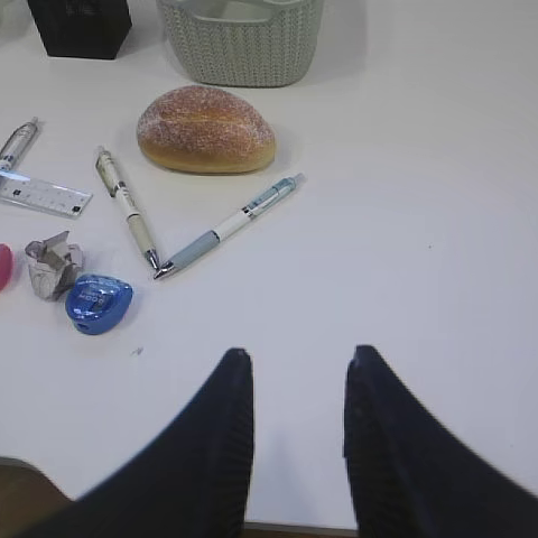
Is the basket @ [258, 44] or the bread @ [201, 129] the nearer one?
Looks like the bread.

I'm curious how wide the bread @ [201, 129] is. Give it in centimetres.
Probably around 6.8cm.

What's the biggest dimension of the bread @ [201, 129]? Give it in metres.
I'd say 0.108m.

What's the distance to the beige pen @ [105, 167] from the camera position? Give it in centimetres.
Depth: 46.1cm.

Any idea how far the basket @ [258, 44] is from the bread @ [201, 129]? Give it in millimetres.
124mm

